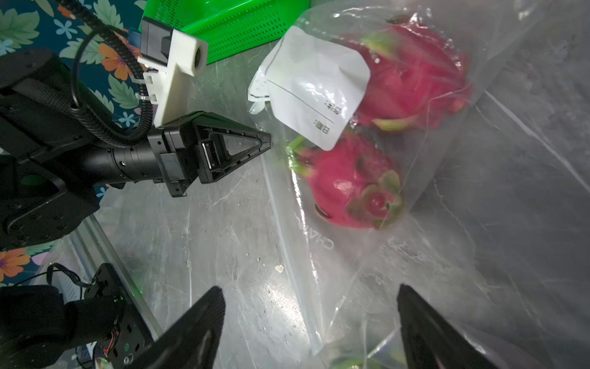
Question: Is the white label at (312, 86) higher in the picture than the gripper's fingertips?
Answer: Yes.

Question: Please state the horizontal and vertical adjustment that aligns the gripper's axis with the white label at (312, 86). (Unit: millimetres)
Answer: 6 to the right; 75 up

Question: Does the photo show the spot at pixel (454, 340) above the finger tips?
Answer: No.

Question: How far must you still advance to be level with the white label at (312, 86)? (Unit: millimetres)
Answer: 130

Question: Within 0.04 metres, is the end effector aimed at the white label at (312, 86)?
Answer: No.

